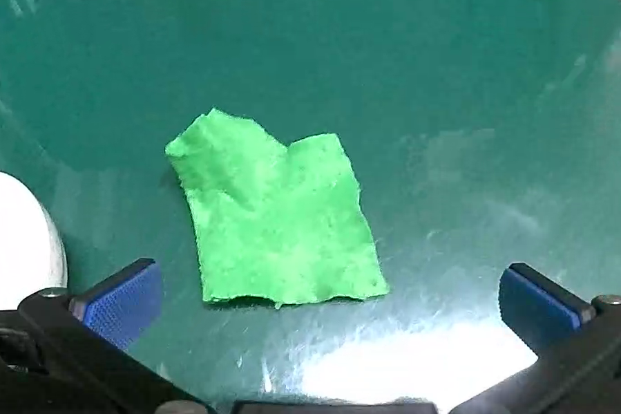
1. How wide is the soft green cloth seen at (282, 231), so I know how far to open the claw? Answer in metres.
about 0.091 m
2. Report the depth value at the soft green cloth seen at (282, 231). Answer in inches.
about 10.5 in
